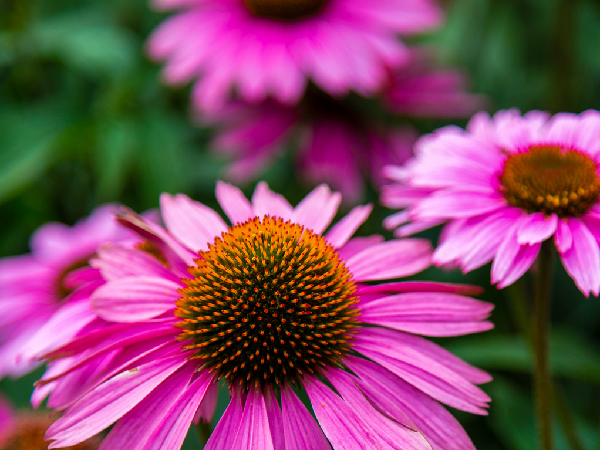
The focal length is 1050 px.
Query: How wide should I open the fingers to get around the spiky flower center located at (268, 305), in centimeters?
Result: 3.5
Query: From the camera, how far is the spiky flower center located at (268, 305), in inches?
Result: 8.8
